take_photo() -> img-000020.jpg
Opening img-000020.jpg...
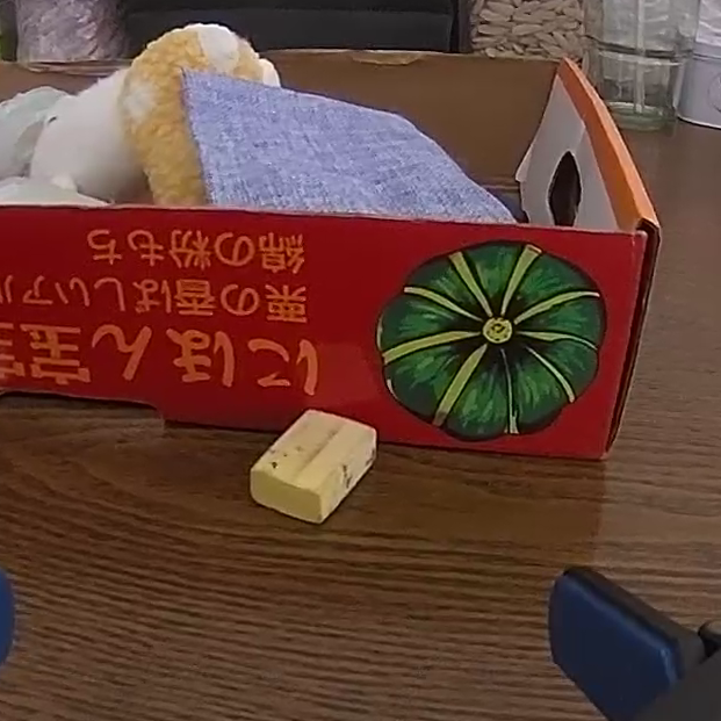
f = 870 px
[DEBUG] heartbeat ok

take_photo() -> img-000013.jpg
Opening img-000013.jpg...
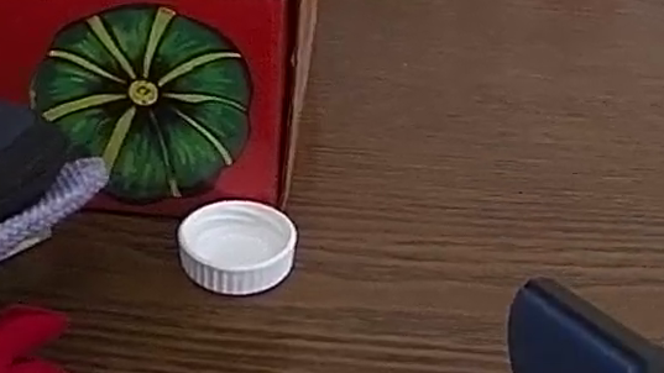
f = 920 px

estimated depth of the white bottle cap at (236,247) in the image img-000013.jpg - 0.232 meters
